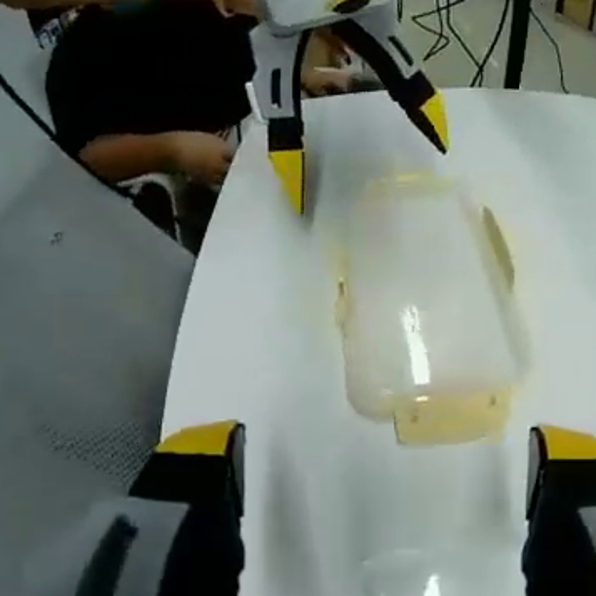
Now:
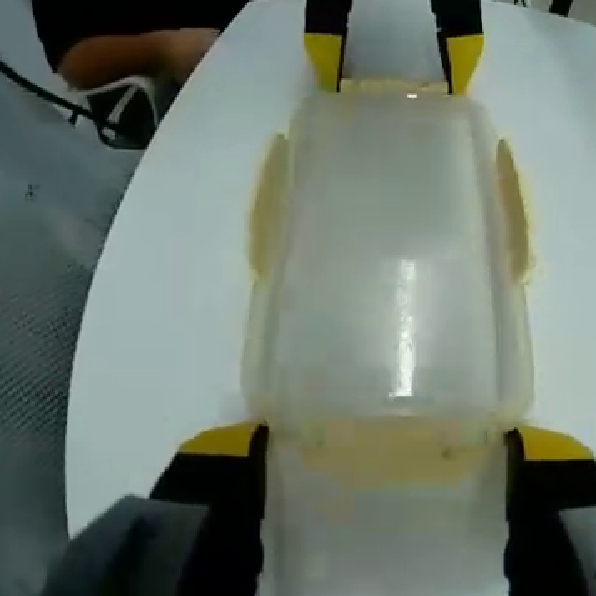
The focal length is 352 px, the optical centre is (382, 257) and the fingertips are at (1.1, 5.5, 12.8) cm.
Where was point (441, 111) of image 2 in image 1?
[426, 191]
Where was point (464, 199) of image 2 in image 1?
[467, 257]
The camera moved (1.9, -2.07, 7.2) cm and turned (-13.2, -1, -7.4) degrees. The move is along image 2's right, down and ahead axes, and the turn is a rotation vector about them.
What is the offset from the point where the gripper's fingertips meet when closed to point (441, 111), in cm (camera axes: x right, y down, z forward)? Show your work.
Same point in image 1: (426, 191)
Lens distortion: too large to triangulate
Depth by eye ≈ 18.1 cm
Right of the camera ≈ 3.3 cm
Down from the camera ≈ -8.1 cm
From the fingertips = (right, down, depth) - fingertips = (3.3, -8.1, 18.1) - (1.1, 5.5, 12.8) = (2.2, -13.6, 5.3) cm
Between the fingers? no
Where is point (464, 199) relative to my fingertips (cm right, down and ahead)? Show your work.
Same point in image 1: (467, 257)
Lens distortion: too large to triangulate
Depth by eye ≈ 15.5 cm
Right of the camera = (x - centre x) × depth / focal length = (464 - 382) × 15.5 / 352 = 3.6 cm
Down from the camera = (y - centre y) × depth / focal length = (199 - 257) × 15.5 / 352 = -2.6 cm
From the fingertips = (right, down, depth) - fingertips = (3.6, -2.6, 15.5) - (1.1, 5.5, 12.8) = (2.5, -8.1, 2.7) cm
Between the fingers? no
